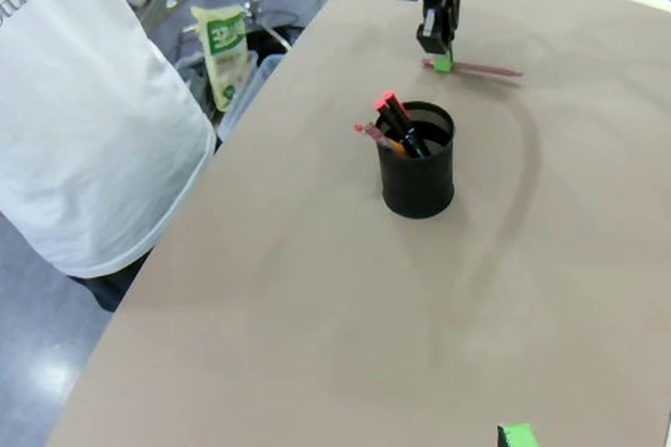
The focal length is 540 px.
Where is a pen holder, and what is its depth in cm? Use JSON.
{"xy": [417, 183], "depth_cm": 54.1}
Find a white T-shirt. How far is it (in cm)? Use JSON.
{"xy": [11, 64], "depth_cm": 50.0}
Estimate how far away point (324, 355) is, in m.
0.535
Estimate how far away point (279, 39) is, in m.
2.028
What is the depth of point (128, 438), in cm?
52.5
